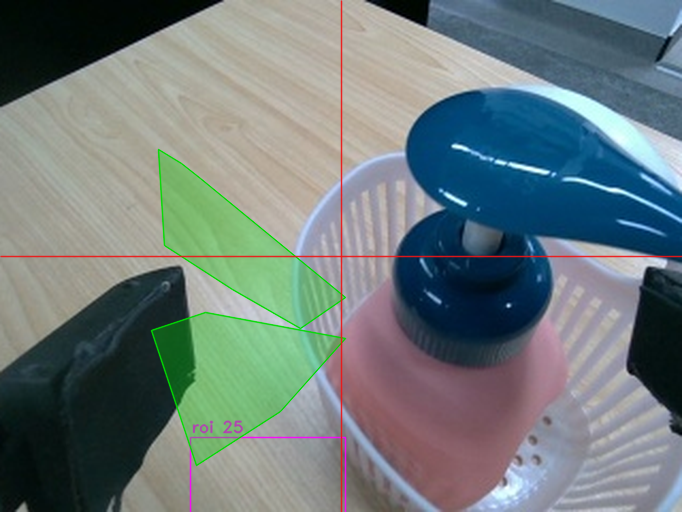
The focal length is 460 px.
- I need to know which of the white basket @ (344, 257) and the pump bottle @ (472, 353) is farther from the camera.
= white basket
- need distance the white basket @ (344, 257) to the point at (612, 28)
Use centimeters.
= 158.7
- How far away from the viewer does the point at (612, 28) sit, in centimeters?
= 135.8
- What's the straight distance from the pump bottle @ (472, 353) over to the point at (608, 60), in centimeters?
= 160.7
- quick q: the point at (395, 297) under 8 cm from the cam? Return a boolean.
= false
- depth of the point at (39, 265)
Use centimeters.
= 29.1
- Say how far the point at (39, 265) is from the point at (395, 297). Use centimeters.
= 26.3
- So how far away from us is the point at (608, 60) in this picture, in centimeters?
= 136.3
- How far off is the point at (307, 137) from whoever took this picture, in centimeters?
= 33.7
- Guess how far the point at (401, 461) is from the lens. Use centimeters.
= 13.1
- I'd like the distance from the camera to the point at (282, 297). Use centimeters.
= 26.2
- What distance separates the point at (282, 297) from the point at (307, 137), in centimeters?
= 13.3
